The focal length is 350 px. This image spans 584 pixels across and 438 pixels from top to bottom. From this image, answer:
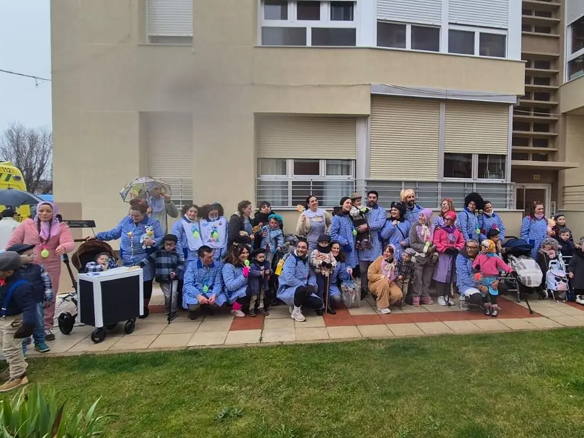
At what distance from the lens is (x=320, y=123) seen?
7.59 metres

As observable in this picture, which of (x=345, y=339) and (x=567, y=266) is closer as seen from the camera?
(x=345, y=339)

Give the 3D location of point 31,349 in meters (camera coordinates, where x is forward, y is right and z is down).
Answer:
(4.25, -3.07, 1.54)

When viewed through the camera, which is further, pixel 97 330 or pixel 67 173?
pixel 67 173

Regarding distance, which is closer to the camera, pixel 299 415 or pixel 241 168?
pixel 299 415

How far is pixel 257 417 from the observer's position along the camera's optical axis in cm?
282

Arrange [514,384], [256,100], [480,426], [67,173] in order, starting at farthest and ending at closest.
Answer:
[67,173] > [256,100] > [514,384] > [480,426]

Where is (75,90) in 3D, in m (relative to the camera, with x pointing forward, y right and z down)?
(6.77, -4.09, -2.43)

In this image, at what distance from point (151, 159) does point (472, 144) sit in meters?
6.95

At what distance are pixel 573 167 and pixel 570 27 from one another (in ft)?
12.6

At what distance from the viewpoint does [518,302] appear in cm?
607

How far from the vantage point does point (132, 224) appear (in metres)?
5.28

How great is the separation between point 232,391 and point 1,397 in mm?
1654

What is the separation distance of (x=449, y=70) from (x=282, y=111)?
3.76m

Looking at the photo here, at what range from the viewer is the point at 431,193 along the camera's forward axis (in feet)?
25.4

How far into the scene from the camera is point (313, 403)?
9.82 ft

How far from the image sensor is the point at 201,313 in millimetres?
5533

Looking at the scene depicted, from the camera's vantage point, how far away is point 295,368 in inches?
143

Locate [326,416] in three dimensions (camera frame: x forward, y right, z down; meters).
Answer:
(2.81, 0.28, 1.57)

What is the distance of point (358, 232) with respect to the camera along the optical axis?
602 centimetres

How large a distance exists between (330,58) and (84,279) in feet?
19.7

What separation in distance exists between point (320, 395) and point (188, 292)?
2861mm

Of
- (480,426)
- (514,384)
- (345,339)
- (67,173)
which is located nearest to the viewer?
(480,426)
